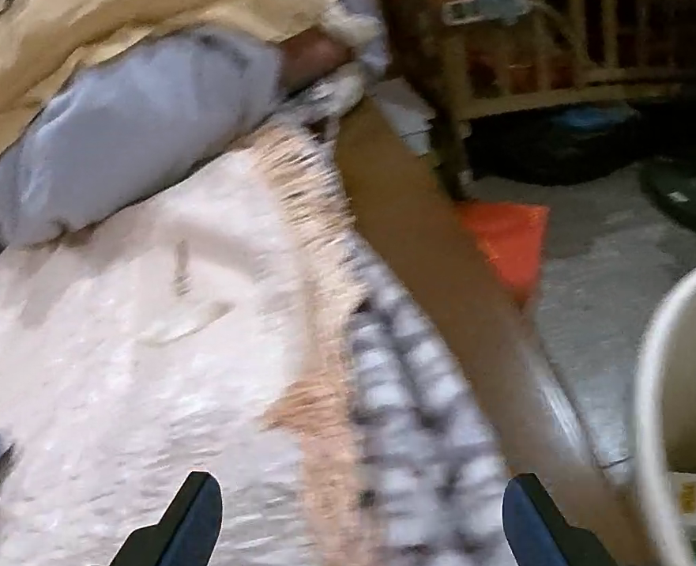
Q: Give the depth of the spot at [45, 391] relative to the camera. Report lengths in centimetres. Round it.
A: 31
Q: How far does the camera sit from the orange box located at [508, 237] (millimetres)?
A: 803
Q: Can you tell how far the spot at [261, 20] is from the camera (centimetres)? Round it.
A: 38
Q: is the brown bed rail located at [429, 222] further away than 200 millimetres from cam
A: Yes.
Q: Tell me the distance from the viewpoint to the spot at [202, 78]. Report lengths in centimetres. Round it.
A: 39
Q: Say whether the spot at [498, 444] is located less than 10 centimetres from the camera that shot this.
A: No.
